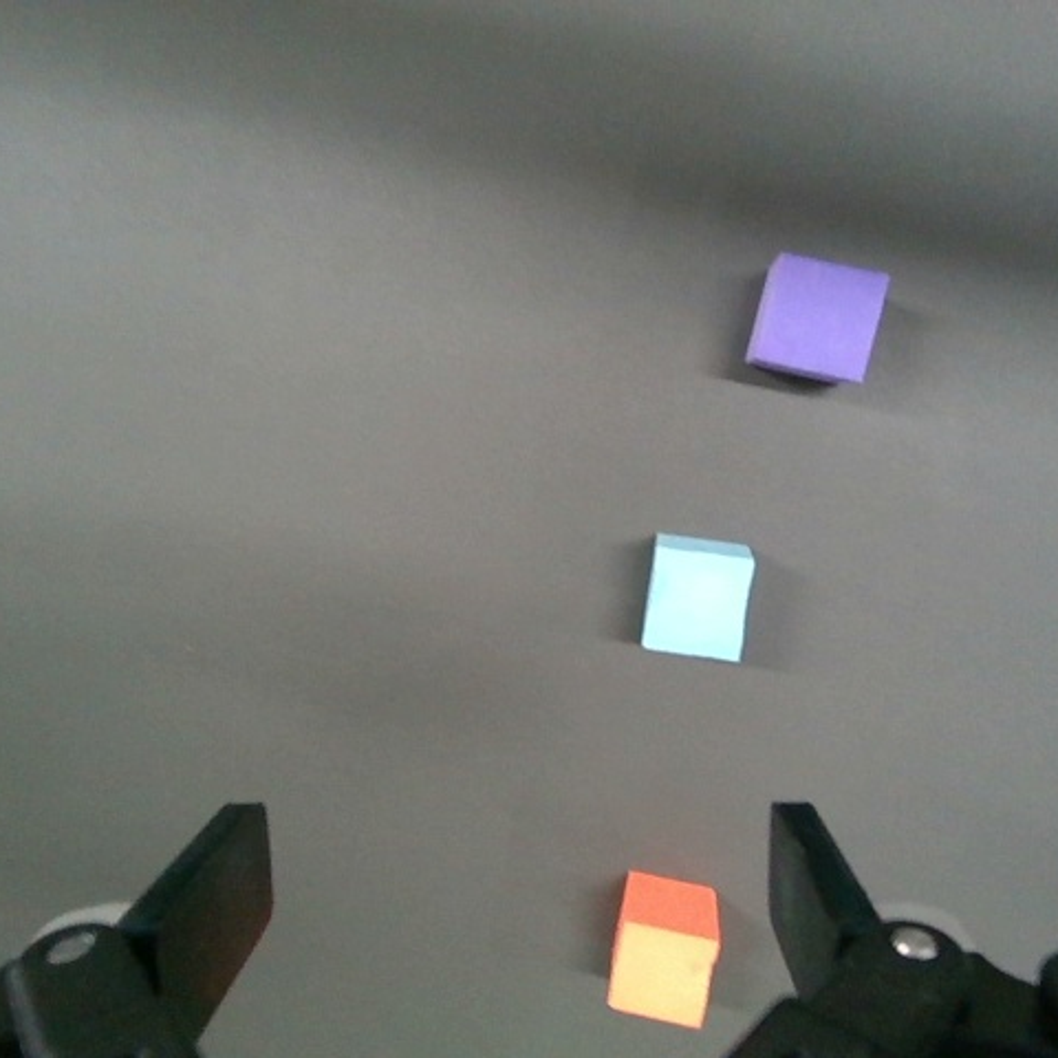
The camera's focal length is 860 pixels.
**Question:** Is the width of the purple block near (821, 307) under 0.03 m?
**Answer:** nope

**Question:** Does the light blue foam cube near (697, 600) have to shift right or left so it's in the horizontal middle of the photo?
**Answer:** left

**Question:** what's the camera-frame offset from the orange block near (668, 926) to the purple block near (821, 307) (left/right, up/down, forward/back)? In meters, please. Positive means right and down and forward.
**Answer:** [+0.075, -0.376, -0.069]

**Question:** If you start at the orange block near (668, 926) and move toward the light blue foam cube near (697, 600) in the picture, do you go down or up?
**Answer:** up

